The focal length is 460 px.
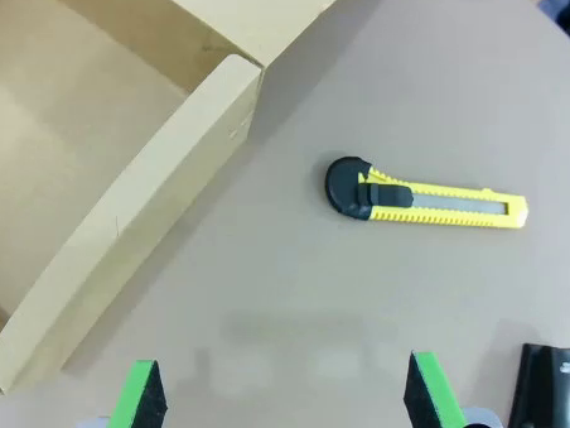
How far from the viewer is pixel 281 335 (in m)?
0.258

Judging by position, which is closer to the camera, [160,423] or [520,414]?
[160,423]

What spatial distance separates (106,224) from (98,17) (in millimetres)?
171

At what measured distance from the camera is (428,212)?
0.279m

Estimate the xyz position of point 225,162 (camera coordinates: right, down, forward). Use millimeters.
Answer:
(-36, -31, 270)

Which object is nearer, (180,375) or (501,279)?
(180,375)

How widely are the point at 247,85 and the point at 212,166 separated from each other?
0.220 feet

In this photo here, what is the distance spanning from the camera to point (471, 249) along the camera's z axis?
0.948 feet

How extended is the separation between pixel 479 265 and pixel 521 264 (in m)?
0.037

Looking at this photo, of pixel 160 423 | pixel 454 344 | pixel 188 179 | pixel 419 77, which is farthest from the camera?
pixel 419 77

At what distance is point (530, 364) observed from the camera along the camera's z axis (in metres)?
0.268

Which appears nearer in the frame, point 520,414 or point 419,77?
point 520,414

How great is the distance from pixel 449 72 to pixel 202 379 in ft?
0.891

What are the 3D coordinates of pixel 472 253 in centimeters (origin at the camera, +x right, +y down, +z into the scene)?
(12.6, 2.5, 28.9)

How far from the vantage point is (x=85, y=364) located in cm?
23.5

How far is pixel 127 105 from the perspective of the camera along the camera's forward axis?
26.9 centimetres

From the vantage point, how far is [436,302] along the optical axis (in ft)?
0.911

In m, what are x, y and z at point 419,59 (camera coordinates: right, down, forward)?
(0.098, -0.113, 0.313)

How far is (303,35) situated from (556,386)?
290mm

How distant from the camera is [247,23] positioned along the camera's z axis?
0.661ft

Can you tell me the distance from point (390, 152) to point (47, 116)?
22.3cm

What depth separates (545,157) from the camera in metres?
0.317

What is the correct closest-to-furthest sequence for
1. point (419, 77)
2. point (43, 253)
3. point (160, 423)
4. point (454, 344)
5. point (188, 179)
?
point (160, 423)
point (188, 179)
point (43, 253)
point (454, 344)
point (419, 77)
